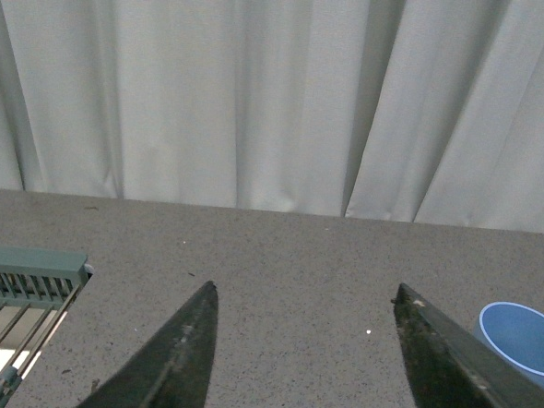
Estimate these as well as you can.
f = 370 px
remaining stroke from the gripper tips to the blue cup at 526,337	18 centimetres.
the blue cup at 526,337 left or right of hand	Right.
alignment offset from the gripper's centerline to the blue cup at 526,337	Right by 25 centimetres and down by 21 centimetres.
